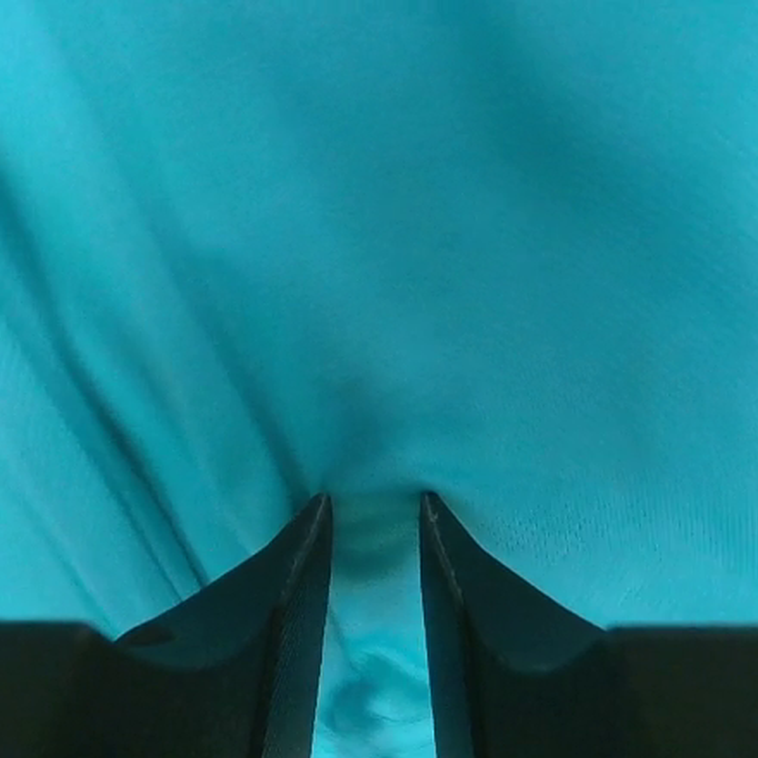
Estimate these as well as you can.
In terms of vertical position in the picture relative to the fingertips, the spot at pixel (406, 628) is further down.
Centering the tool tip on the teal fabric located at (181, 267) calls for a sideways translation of 3.6 cm to the left.
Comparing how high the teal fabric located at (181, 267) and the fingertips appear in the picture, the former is higher.
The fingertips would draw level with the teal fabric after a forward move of 2.4 cm.
